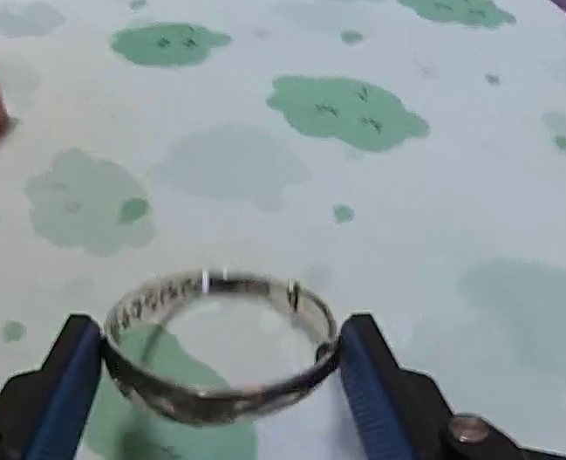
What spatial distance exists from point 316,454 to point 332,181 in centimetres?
10.2

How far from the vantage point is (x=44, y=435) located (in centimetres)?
7.6

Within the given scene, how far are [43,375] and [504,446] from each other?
0.265 feet

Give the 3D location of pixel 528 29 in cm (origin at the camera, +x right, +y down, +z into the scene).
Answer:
(14.4, -11.0, 26.8)

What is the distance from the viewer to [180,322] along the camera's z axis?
16.0 centimetres

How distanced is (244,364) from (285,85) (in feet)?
0.448

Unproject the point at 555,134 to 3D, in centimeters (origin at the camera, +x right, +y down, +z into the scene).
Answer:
(12.1, -3.9, 21.1)

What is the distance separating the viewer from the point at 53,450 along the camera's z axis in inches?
3.10

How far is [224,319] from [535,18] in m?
0.255

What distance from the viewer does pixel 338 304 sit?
164 millimetres

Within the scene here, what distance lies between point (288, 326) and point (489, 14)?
0.227 metres

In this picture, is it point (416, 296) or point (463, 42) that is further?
point (463, 42)

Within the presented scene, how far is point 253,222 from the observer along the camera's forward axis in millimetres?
186

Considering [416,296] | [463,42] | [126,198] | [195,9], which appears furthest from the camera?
[195,9]

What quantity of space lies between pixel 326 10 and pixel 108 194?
168 millimetres

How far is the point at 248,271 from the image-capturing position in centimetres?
17.2

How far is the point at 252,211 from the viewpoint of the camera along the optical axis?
19.0 cm

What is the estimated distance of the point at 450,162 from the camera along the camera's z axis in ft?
0.666

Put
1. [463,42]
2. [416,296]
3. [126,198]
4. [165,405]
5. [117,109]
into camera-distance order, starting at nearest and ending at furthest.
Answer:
[165,405] < [416,296] < [126,198] < [117,109] < [463,42]

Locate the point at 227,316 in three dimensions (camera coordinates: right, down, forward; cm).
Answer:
(-1.7, 2.7, 16.2)

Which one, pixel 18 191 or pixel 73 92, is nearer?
pixel 18 191

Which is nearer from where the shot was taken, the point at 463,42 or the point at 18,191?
the point at 18,191

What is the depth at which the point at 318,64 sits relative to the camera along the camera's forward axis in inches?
9.78
